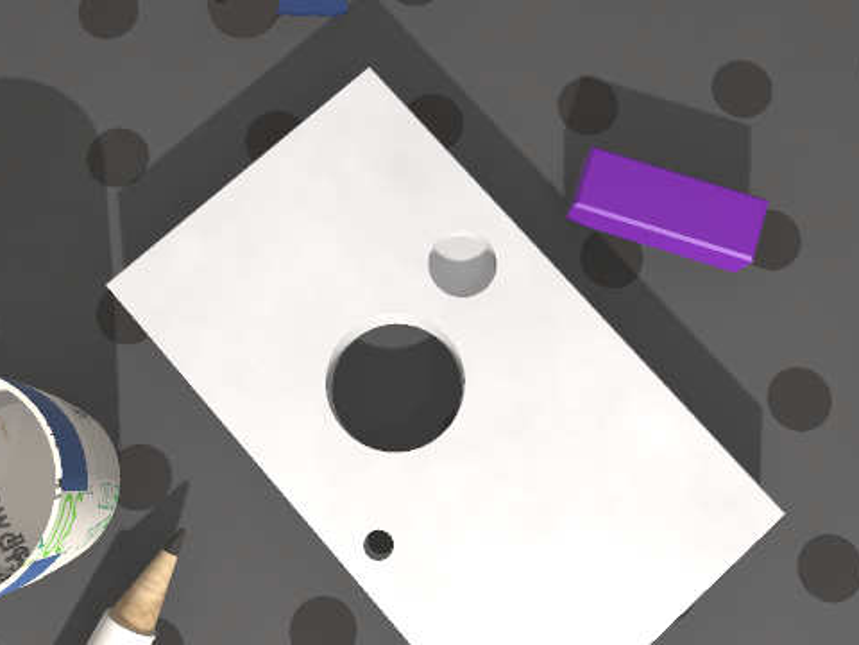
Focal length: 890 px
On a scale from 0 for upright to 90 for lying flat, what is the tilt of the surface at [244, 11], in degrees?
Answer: 90
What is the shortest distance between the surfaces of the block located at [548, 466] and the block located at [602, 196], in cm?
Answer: 2
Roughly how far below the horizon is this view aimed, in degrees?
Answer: 81
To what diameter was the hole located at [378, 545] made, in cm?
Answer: 1
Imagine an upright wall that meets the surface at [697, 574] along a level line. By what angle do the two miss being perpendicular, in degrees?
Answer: 0
